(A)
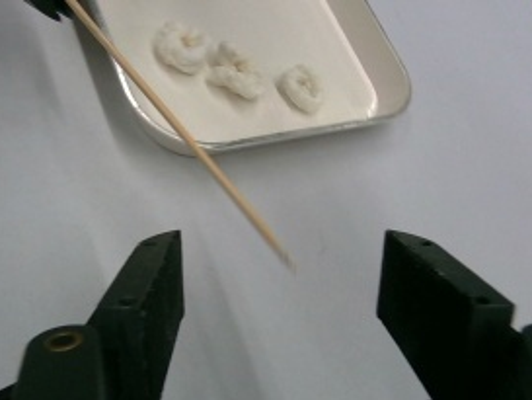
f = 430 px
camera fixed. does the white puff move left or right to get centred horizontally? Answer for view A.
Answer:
Right
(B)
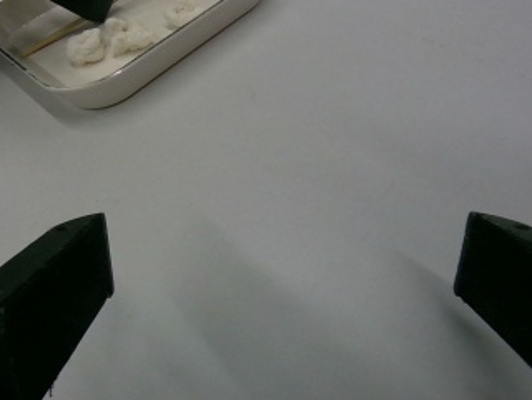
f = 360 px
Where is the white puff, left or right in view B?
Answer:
Left
